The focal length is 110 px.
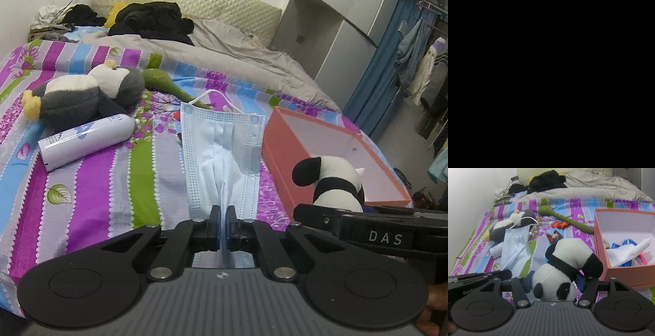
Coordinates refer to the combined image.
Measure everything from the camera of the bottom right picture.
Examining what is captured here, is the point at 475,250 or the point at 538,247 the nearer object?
the point at 538,247

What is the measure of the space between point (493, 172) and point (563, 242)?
88.47 inches

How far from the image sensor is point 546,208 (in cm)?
66.2

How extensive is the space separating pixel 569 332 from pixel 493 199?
2.110 m

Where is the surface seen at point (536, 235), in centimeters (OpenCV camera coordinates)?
(-7.9, -8.5, 53.6)

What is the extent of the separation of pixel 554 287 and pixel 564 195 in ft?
2.448

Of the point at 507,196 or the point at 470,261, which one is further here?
the point at 507,196

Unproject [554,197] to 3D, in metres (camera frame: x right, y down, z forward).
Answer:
(0.021, -0.401, 0.705)

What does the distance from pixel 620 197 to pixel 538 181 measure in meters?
0.853

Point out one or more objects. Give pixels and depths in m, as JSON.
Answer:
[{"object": "long green plush", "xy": [566, 220], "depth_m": 0.546}, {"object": "salmon box", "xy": [634, 271], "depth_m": 0.172}, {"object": "small panda plush", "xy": [566, 267], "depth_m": 0.112}]

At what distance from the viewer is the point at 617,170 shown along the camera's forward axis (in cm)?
124.9

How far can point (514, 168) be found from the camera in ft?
4.946

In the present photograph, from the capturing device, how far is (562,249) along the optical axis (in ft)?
0.398

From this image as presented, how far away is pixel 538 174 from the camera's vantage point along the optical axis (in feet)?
5.078

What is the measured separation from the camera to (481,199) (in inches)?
49.48

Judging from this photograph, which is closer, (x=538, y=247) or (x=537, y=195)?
(x=538, y=247)

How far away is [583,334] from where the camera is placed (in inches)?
1.33

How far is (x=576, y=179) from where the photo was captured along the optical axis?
0.903 m
